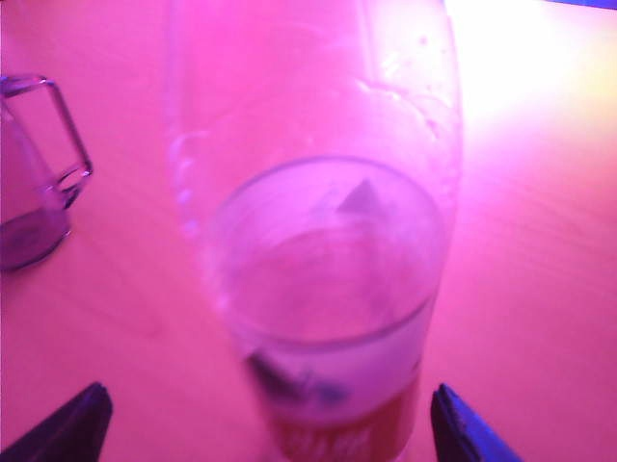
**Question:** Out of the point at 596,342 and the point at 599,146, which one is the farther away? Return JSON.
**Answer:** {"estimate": "point at 599,146"}

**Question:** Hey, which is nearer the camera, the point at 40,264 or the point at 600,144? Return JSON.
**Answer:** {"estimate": "point at 40,264"}

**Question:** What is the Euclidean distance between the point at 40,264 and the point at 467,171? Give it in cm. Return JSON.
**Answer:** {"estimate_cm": 31.0}

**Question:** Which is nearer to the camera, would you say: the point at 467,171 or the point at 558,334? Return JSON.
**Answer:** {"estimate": "point at 558,334"}

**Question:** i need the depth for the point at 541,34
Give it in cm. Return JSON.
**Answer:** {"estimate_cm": 50.1}

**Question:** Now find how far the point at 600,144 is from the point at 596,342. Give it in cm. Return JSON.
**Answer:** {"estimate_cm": 19.0}

